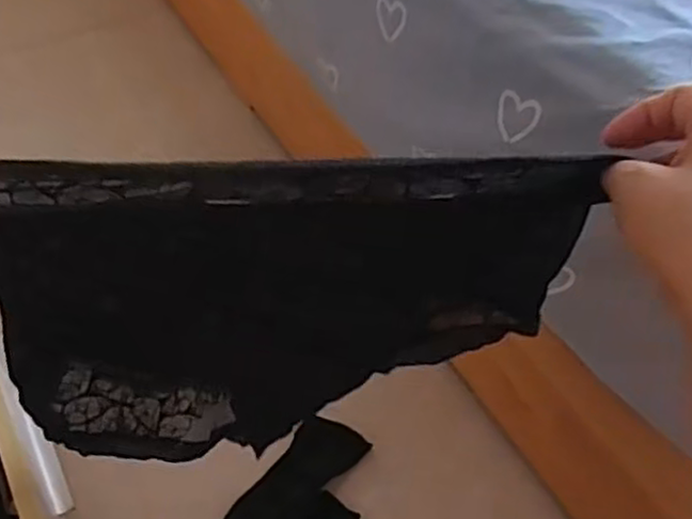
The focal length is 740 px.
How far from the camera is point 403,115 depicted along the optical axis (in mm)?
772

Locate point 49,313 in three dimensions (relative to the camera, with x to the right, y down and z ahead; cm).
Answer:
(-17.3, 3.1, 41.3)

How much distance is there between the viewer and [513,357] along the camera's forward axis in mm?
847

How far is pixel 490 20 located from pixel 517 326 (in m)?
0.285

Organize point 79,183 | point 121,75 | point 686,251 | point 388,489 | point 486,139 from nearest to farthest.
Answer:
point 686,251
point 79,183
point 486,139
point 388,489
point 121,75

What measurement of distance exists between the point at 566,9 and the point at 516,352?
0.380 metres

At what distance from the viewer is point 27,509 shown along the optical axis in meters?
0.480

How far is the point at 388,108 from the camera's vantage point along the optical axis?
79.1cm

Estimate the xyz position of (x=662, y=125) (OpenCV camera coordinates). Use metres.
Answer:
(0.155, -0.065, 0.395)

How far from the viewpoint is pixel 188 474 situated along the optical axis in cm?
78.5

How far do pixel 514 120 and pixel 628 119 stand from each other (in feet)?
0.771

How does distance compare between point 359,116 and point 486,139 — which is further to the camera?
point 359,116

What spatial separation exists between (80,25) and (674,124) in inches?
54.75

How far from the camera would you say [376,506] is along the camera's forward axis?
802 mm

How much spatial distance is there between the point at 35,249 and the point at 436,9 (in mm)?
448

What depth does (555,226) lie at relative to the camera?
441 millimetres

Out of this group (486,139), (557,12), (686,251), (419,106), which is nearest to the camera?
(686,251)

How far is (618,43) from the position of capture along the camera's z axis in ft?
1.884

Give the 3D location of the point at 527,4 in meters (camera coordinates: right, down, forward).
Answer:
(0.138, -0.196, 0.616)

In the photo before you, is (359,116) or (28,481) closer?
(28,481)

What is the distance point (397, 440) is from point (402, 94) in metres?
0.384

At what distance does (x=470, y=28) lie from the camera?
0.660 m

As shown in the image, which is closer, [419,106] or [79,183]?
[79,183]
